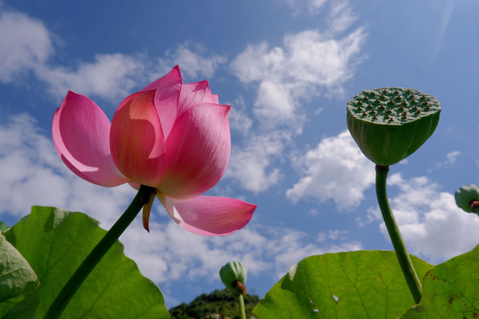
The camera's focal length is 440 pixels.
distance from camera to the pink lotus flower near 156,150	35.9 centimeters
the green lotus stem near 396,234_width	1.1 centimeters
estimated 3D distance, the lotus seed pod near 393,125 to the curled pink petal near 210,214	20.1 centimeters
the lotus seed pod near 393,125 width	9.6 centimeters
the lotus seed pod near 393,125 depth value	43.5 centimeters
